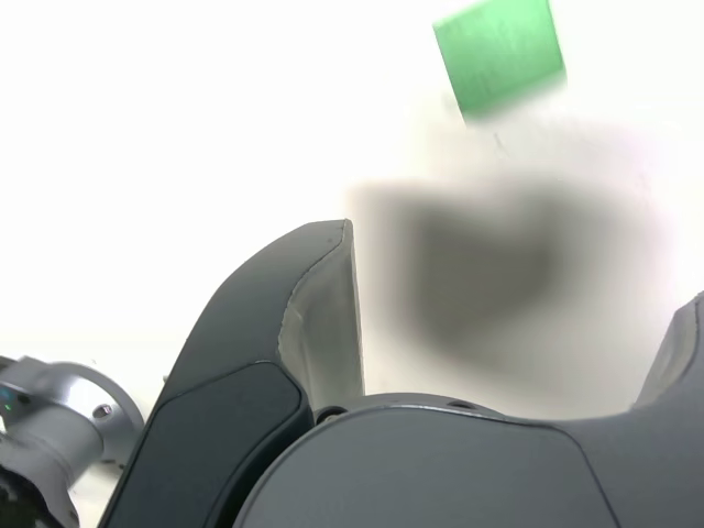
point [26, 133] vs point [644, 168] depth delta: 2.5 inches
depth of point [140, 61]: 9.0 inches
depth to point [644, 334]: 9.3 inches
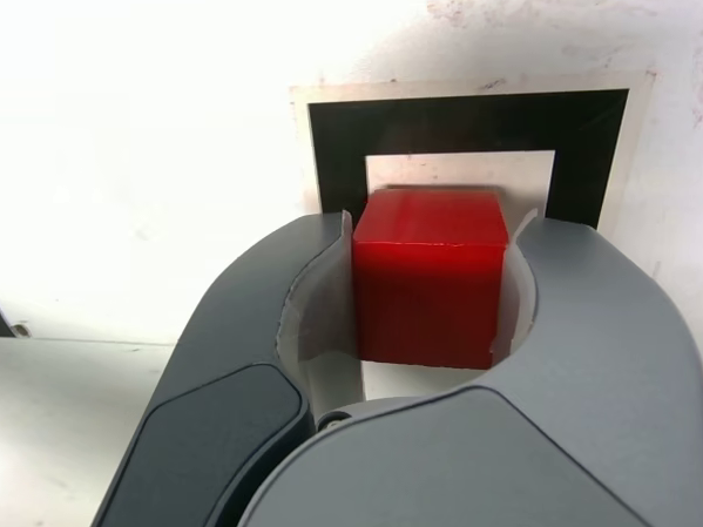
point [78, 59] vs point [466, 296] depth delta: 1.4 inches
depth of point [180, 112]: 6.2 inches
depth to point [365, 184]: 6.4 inches
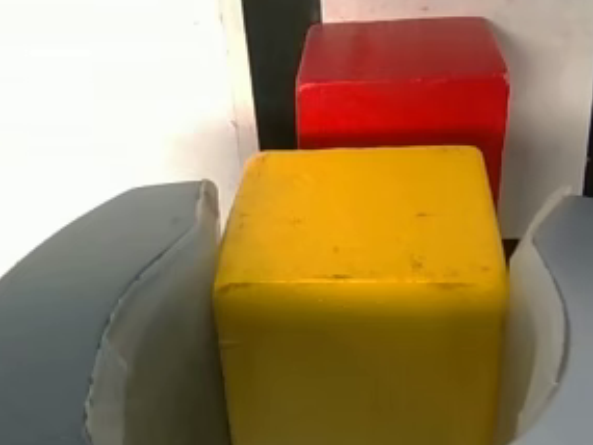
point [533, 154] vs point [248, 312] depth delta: 3.7 inches
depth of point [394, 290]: 4.3 inches
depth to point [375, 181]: 5.3 inches
